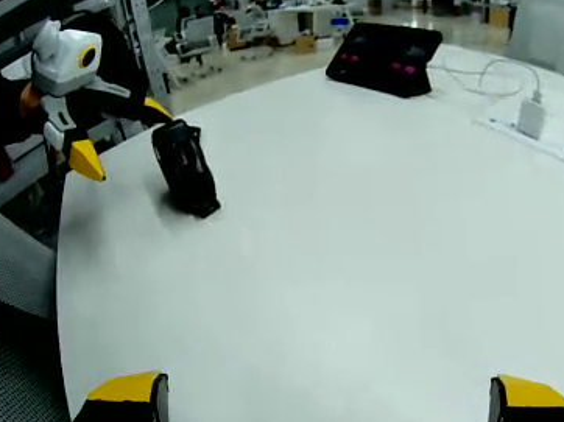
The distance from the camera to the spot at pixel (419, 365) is 6.6 inches.
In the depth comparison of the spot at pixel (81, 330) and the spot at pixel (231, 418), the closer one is the spot at pixel (231, 418).
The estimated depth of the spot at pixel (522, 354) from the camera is 6.0 inches.
